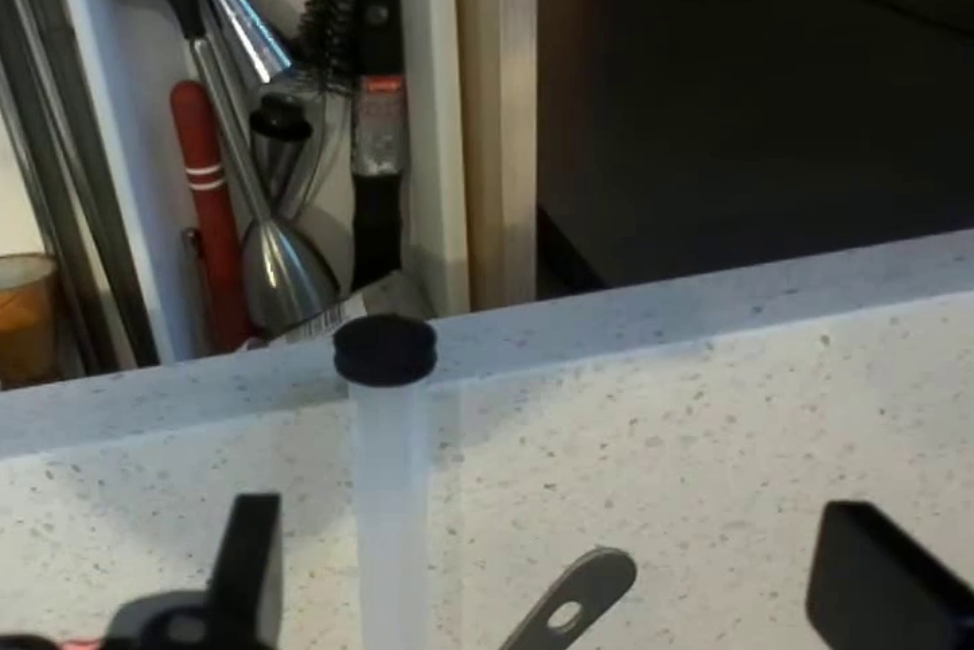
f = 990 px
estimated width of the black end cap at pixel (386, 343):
1.1 inches
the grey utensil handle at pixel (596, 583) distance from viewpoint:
13.5 inches
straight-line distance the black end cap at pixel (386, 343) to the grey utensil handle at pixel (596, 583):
5.3 inches
